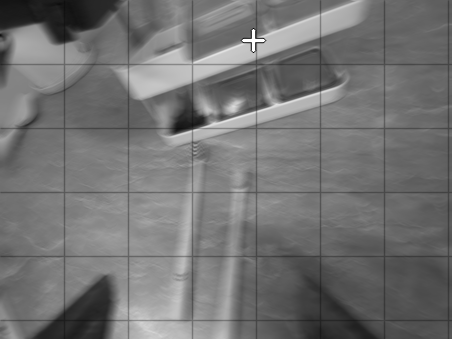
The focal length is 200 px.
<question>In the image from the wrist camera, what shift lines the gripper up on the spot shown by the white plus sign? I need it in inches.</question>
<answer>right: 1.7 inches, up: 4.2 inches</answer>
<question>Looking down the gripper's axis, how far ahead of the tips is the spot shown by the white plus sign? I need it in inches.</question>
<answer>5.7 inches</answer>
